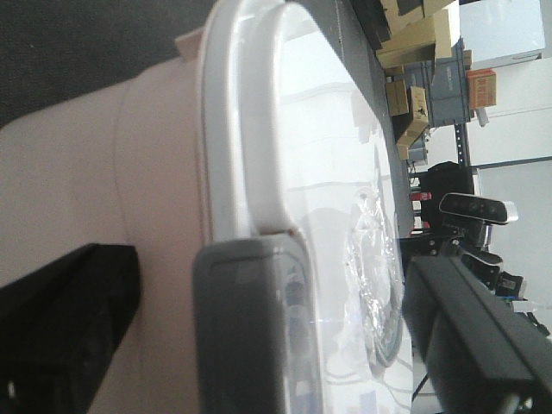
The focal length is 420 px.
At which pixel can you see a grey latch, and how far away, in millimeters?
(251, 328), 71 millimeters

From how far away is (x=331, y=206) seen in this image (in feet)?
0.47

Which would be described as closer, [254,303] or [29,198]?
[254,303]

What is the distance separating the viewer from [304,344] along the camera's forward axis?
8.2 cm

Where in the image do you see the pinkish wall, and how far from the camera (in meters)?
(156, 172), 0.117 meters

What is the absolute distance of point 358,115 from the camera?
214 mm

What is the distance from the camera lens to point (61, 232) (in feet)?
0.47

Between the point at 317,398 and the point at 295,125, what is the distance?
7.3cm

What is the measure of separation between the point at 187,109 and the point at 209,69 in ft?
0.04

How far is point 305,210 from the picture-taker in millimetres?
118

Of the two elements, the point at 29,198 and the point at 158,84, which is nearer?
the point at 158,84

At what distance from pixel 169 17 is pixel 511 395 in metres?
0.37

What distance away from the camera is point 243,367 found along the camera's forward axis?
2.75 inches

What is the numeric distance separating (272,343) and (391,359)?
0.454 ft

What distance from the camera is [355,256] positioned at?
6.37 inches

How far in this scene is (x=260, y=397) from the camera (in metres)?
0.07

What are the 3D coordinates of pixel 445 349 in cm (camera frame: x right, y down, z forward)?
(3.6, 3.2, 8.5)

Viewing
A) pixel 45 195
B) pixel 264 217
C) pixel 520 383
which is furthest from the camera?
pixel 45 195

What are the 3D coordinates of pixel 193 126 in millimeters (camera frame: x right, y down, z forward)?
(-19, -16, 110)
